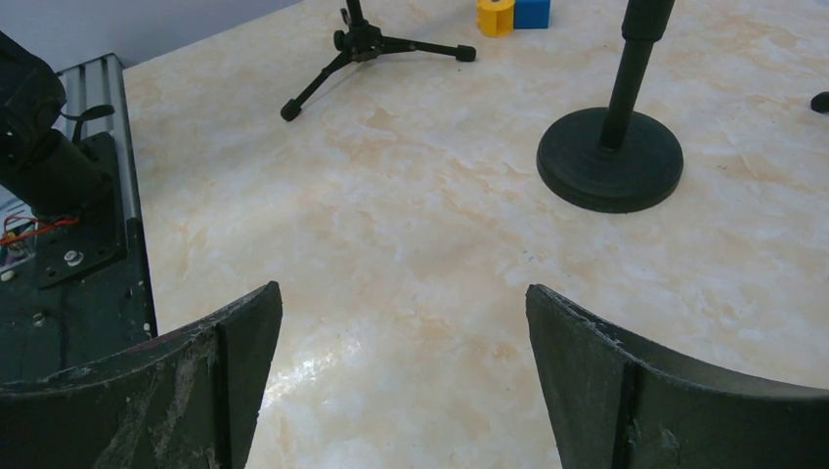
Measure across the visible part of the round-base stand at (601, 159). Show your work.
Real span ≈ 10.7 cm
Edges: (538, 150), (682, 171)
Span in the image = √((682 - 538)² + (171 - 150)²) = 146 px
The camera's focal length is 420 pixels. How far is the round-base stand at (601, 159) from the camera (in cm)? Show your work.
Distance = focal length × real span / span in the image = 420 × 10.7 / 146 = 30.8 cm
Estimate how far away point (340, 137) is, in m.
0.415
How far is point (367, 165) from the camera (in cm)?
38.5
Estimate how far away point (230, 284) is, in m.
0.328
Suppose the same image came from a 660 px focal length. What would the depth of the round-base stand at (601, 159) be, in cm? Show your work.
Distance = focal length × real span / span in the image = 660 × 10.7 / 146 = 48.4 cm
